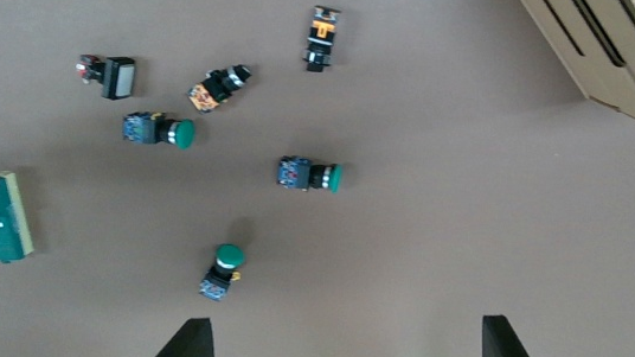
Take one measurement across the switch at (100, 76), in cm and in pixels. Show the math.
Physical size ≈ 6.4 cm
Endpoints: (80, 75), (133, 79)
Apparent size = √((133 - 80)² + (79 - 75)²) = 53 px
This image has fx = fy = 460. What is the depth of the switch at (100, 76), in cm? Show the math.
Distance from the camera = focal length × physical size / apparent size = 460 × 6.4 / 53 = 55.5 cm
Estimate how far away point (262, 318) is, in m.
0.691
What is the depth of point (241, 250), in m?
0.650
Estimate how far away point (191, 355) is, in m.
0.132
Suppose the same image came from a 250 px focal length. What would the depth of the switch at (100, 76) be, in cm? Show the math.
Distance from the camera = focal length × physical size / apparent size = 250 × 6.4 / 53 = 30.2 cm
